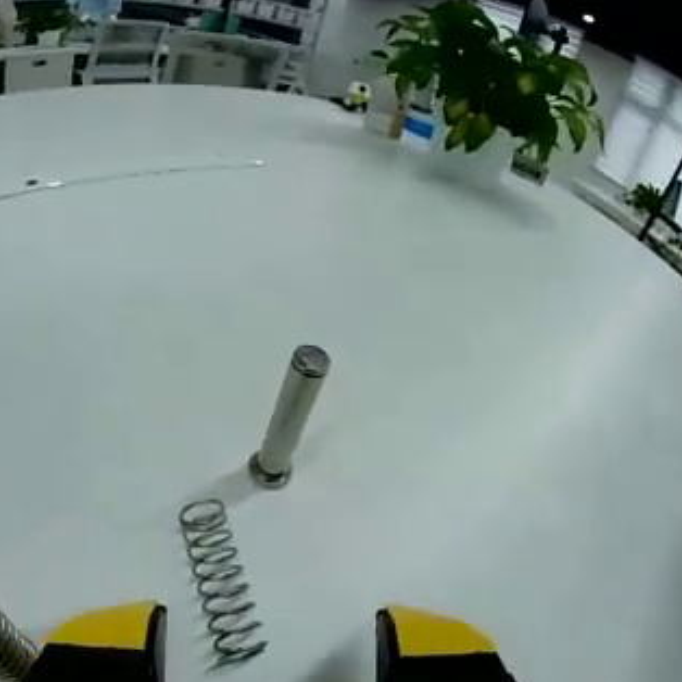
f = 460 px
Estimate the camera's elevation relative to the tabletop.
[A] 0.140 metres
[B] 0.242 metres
[A]
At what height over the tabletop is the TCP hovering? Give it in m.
0.021 metres
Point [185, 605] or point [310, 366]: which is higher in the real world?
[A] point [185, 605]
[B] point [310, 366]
[B]
